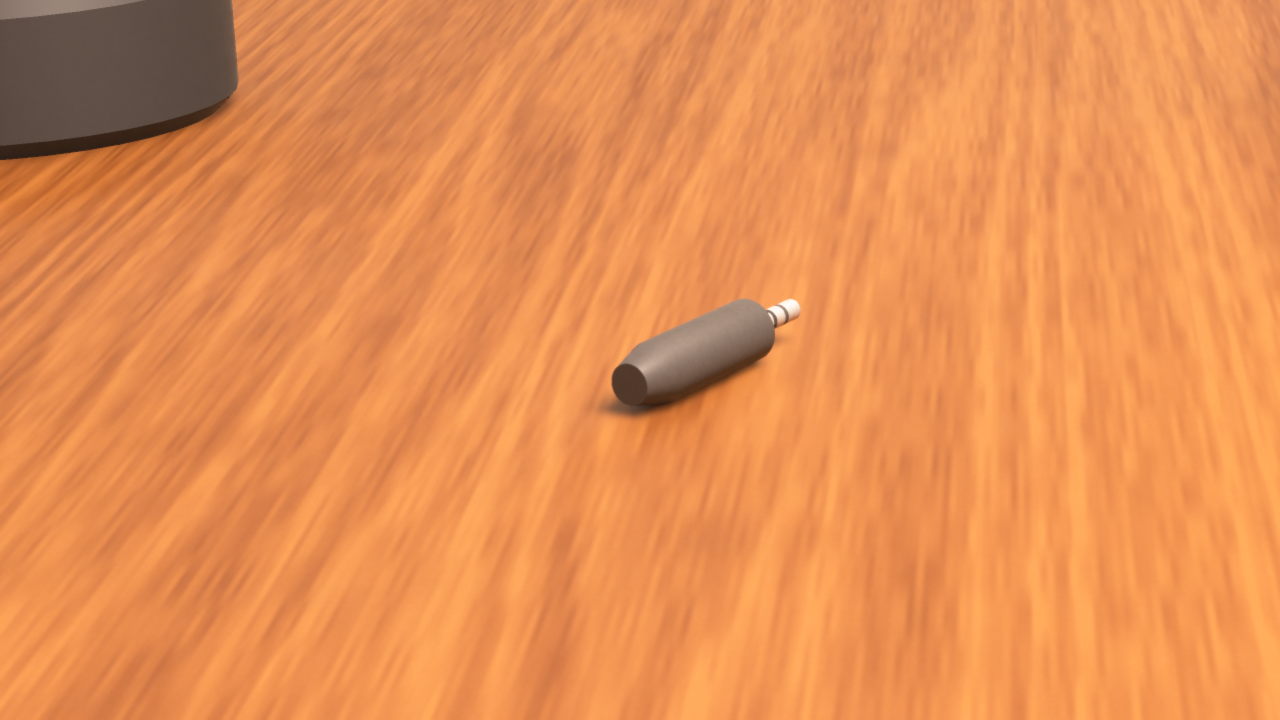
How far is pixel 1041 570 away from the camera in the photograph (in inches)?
17.84

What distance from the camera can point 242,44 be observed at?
33.38 inches

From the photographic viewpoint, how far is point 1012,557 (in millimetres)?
459

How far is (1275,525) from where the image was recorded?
18.34 inches

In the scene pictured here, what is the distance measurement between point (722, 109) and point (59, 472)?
0.862 feet

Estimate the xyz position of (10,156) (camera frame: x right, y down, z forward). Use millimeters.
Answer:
(-135, -44, 731)

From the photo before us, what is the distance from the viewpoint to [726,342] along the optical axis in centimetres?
54.0

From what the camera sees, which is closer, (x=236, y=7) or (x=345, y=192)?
(x=345, y=192)

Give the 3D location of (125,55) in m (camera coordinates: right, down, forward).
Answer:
(-0.111, -0.065, 0.733)

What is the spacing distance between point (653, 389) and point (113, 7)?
0.807 feet

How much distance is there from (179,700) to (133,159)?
318mm

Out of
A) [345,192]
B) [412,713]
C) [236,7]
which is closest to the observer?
[412,713]

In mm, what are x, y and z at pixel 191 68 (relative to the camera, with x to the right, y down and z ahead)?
(-98, -64, 748)

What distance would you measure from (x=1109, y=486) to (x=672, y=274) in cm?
14.4

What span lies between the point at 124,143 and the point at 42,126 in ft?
0.069

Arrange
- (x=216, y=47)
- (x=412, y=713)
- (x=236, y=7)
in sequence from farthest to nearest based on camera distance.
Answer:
1. (x=236, y=7)
2. (x=216, y=47)
3. (x=412, y=713)

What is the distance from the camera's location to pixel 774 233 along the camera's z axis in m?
0.636

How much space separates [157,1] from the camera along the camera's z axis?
73.7 cm

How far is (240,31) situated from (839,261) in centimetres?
29.3

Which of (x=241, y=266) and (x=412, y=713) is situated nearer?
(x=412, y=713)

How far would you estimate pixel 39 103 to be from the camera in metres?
0.726

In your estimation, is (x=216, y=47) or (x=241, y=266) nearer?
(x=241, y=266)

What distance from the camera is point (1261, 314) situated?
567 millimetres
